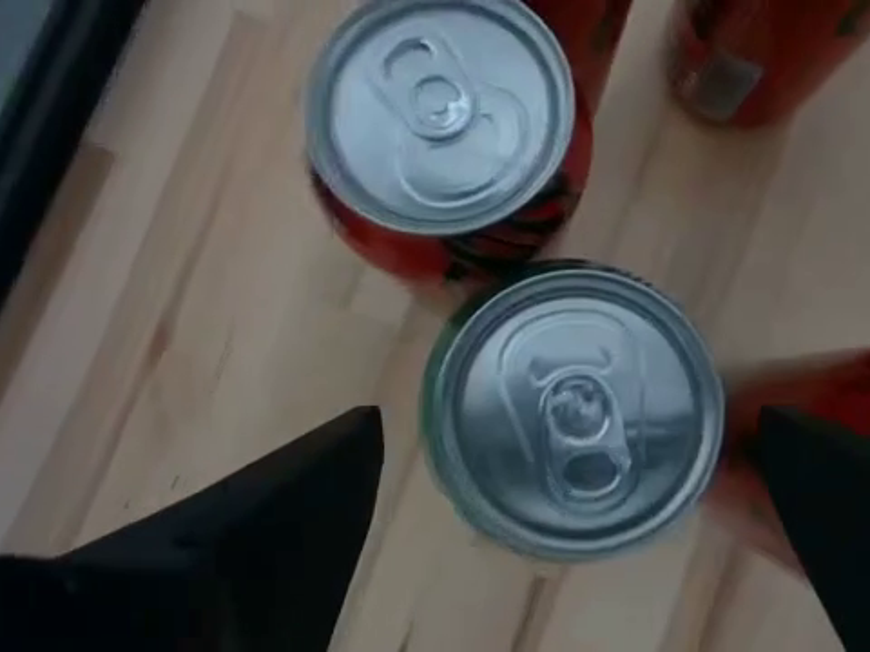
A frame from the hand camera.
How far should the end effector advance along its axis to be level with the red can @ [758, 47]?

0.112 metres

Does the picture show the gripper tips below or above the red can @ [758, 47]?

below

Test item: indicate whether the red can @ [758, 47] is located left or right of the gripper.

right

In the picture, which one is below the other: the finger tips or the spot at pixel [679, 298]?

the finger tips

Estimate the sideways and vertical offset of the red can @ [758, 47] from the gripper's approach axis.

right by 0.069 metres; up by 0.077 metres

